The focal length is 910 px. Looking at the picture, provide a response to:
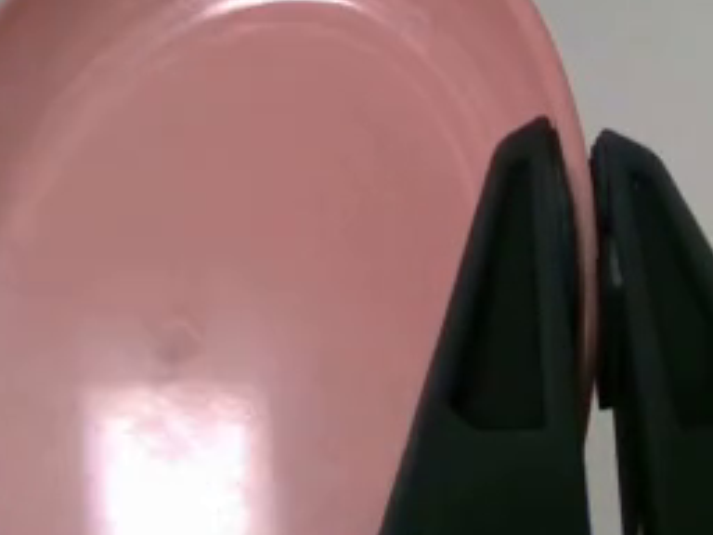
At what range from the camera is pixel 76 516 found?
16.7 cm

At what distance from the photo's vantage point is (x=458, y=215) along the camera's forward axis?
0.454 ft

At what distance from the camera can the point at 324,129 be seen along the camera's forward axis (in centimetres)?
15.8

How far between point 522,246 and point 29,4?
0.131 m

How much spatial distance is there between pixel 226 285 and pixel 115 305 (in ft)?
0.079

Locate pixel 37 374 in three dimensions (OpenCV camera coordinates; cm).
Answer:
(-5.6, 1.9, 18.0)

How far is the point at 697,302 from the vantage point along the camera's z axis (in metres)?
0.087

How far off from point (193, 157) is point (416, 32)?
0.166ft

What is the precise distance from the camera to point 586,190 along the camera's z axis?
0.104 metres

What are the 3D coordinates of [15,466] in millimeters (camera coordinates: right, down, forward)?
(-59, 34, 177)

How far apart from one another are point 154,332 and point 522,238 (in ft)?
0.294

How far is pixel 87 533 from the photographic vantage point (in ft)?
0.540

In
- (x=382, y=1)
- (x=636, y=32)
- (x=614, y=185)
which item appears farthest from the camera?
(x=636, y=32)

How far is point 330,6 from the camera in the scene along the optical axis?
16.1 cm

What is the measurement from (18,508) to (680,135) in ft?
1.152

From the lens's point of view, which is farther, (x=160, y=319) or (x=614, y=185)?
(x=160, y=319)

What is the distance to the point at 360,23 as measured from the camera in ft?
0.511

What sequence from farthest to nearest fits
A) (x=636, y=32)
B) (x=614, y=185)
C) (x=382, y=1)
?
(x=636, y=32)
(x=382, y=1)
(x=614, y=185)

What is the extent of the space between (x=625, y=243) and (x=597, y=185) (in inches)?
0.53

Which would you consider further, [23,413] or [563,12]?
[563,12]

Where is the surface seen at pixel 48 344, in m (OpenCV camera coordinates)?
(-0.055, 0.013, 0.181)

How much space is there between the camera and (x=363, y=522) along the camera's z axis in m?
0.137
